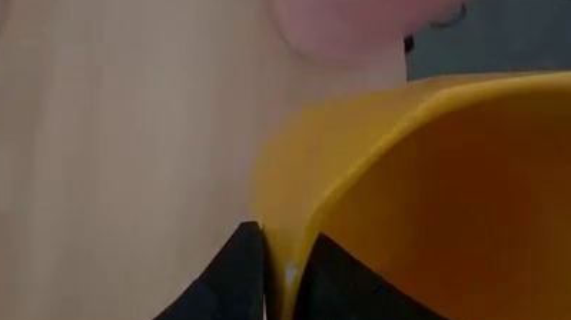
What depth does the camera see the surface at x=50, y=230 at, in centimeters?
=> 32.7 centimeters.
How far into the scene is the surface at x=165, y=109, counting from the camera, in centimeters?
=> 22.9 centimeters.
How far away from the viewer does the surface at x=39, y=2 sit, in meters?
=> 0.362 meters.
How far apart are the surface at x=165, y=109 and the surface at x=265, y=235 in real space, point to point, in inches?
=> 5.8 inches.
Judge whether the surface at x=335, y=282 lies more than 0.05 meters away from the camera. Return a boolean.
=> True
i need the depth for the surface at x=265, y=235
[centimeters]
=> 9.8 centimeters.
